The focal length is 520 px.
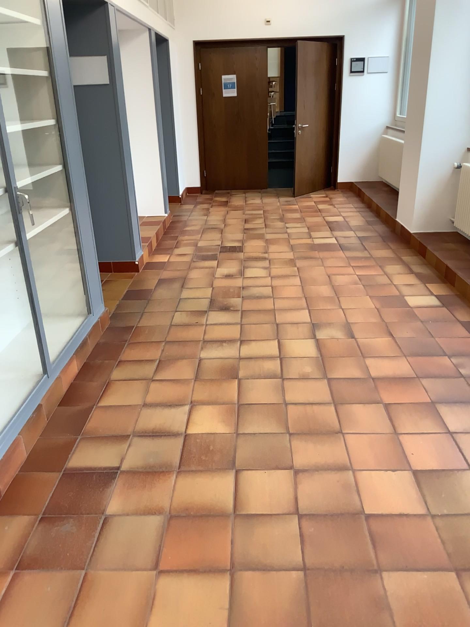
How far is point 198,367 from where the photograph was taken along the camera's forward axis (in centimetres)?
308

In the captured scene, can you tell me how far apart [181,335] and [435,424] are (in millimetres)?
1701

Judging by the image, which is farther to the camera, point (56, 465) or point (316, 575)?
point (56, 465)

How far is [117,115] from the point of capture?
4.42 m

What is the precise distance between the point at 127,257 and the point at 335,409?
2.77 meters

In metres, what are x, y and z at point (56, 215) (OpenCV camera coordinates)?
(-1.08, -0.55, 3.16)

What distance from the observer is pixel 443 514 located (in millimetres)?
1954

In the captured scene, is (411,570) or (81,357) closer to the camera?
(411,570)

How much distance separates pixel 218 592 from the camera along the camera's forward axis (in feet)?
5.50

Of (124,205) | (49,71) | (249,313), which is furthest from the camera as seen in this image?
(124,205)

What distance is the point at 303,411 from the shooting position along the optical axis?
8.60ft

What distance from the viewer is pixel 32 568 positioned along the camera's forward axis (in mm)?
1792

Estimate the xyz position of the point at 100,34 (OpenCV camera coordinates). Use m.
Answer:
(-1.09, -2.23, 4.25)

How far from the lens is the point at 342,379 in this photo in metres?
2.90

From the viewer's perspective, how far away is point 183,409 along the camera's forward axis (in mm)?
2676

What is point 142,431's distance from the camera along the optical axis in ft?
8.23

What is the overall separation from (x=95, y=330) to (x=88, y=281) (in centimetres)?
33

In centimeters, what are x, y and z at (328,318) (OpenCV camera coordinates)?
(67, 8, 368)

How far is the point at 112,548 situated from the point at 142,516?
0.56 feet

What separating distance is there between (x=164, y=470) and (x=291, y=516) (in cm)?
59

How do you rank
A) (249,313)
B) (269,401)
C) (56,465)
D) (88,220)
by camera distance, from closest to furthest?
(56,465), (269,401), (88,220), (249,313)

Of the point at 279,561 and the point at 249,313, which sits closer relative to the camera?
the point at 279,561

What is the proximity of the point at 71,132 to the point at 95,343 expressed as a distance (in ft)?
4.32
